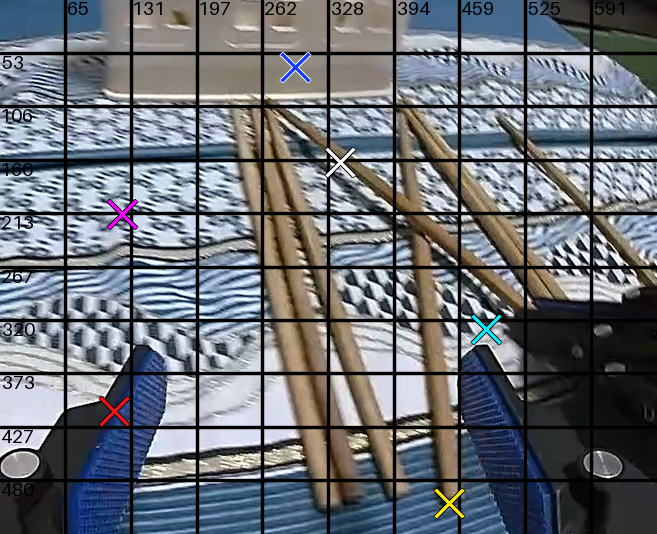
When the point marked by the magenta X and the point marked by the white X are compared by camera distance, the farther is the point marked by the white X.
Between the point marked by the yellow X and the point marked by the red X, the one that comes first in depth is the point marked by the red X.
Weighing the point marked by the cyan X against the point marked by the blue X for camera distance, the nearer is the point marked by the cyan X.
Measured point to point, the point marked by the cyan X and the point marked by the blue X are 19 centimeters apart.
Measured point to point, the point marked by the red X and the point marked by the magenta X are 16 centimeters apart.
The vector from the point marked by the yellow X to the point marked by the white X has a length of 18 centimeters.
